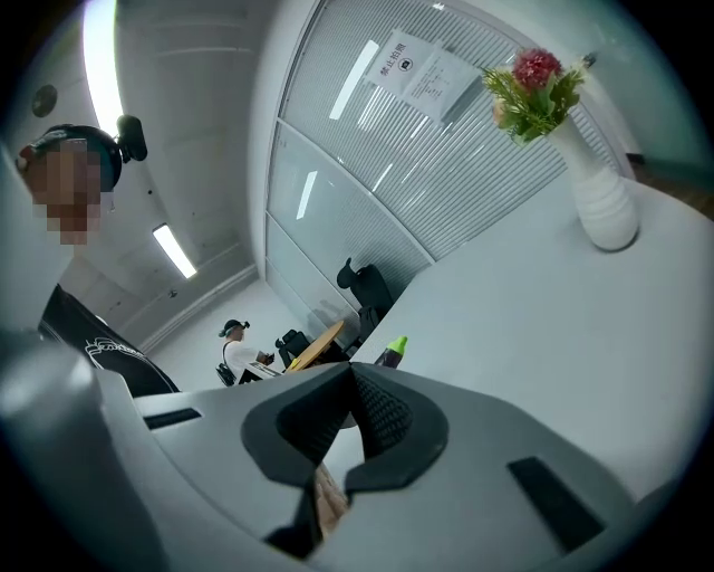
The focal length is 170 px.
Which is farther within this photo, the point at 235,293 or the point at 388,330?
the point at 235,293

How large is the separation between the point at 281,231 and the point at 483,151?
2.111m

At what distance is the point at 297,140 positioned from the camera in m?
1.071

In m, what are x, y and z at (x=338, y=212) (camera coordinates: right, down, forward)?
(-0.140, -0.551, 1.272)

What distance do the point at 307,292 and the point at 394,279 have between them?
1584 millimetres

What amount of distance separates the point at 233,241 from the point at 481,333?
453.1 cm

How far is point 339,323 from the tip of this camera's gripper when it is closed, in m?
1.988

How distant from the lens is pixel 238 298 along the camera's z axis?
340.7 cm

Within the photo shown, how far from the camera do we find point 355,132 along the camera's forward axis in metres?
0.812

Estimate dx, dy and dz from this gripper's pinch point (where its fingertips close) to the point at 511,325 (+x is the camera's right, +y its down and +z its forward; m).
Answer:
(0.279, 0.022, 0.123)

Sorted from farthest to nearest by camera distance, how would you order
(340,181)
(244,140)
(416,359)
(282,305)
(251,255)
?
(282,305) > (251,255) > (244,140) > (340,181) > (416,359)

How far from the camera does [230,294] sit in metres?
3.375

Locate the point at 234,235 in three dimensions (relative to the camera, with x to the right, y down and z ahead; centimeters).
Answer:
(-276.3, -108.0, 328.7)

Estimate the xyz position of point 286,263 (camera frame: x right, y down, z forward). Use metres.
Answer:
(-1.053, -0.293, 2.416)

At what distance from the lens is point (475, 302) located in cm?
37.2

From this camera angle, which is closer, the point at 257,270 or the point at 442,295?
the point at 442,295

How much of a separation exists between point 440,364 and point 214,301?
4442 millimetres

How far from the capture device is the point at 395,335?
61.1 centimetres

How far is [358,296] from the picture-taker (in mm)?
1469

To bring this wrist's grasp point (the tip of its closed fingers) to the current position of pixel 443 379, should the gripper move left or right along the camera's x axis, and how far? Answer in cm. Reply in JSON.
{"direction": "right", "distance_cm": 17.0}

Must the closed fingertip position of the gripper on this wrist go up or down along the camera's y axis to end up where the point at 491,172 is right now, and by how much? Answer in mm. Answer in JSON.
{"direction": "up", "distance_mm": 544}

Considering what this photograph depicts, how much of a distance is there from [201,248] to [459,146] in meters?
4.351

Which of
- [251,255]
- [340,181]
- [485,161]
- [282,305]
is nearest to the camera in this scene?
[485,161]

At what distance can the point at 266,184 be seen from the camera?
5.234ft

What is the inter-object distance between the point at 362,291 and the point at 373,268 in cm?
30.1

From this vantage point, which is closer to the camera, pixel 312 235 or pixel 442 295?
pixel 442 295

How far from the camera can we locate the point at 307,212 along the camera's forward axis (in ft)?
4.933
